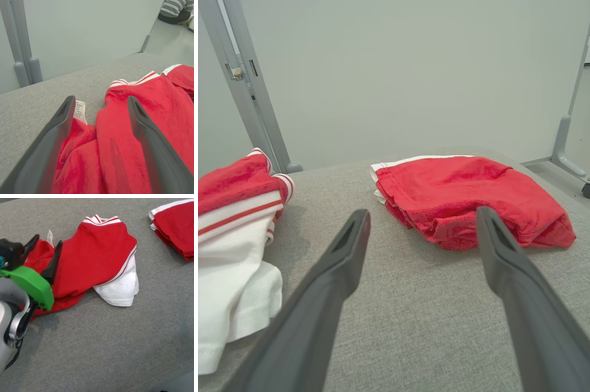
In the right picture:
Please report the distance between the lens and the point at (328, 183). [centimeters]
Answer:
Roughly 37.0 centimeters.
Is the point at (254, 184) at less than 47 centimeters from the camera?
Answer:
yes
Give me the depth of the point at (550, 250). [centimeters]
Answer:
24.3 centimeters from the camera.
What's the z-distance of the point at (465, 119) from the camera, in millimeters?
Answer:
Estimated at 773 millimeters.
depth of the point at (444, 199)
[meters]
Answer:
Maybe 0.226 meters.
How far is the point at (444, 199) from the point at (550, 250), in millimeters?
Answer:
I'd say 116 millimeters.
